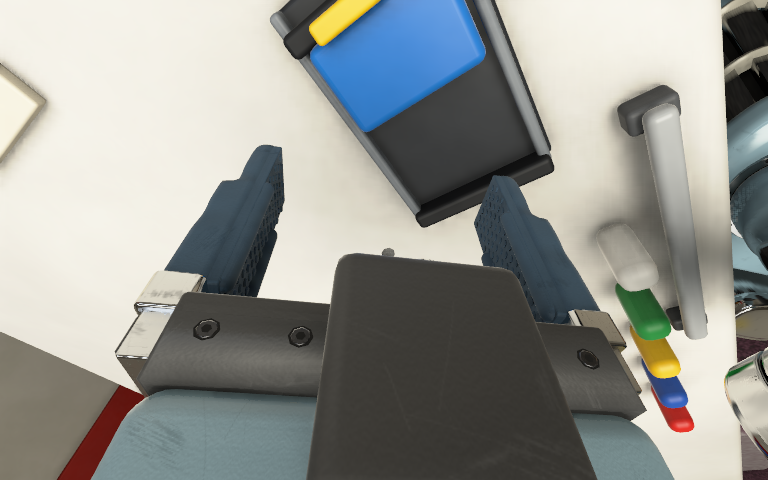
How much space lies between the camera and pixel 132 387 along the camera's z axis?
25.86 inches

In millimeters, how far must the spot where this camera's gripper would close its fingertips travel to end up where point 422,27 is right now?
99

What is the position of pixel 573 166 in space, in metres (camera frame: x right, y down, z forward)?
(0.150, -0.058, 0.273)

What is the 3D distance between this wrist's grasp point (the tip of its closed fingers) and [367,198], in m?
0.16

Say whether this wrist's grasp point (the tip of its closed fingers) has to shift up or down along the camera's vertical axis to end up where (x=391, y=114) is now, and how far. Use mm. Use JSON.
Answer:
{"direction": "up", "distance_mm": 57}

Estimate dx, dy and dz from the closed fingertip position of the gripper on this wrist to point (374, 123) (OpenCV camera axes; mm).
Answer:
(-7, -53, 70)

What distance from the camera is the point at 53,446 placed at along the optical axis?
6.012 feet

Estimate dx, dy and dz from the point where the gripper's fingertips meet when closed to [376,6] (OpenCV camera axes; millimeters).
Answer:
(-5, -100, 26)

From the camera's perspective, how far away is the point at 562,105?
0.795 ft

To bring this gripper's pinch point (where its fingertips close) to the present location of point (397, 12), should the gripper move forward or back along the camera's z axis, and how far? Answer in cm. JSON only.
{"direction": "forward", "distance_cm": 2.7}

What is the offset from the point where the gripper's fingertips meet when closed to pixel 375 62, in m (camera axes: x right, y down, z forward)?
(-0.006, -0.080, 0.044)

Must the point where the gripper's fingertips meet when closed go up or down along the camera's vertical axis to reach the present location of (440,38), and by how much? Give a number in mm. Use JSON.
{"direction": "up", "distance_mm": 87}

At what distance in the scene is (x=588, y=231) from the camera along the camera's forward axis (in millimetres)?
314

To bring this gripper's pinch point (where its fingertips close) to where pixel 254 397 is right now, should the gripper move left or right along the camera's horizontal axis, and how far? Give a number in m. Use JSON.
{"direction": "left", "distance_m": 0.023}

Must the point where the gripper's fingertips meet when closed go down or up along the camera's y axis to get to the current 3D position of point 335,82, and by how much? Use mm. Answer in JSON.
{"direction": "up", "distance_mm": 73}

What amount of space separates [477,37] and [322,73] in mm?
91

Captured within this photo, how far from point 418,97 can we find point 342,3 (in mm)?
66

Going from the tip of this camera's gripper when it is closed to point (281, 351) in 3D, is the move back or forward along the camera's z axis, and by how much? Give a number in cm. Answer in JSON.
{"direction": "back", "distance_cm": 9.2}

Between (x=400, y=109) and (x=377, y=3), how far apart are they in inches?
2.27

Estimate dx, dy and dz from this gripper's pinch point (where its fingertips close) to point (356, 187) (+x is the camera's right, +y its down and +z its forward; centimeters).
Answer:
(-2.5, -2.3, 14.8)
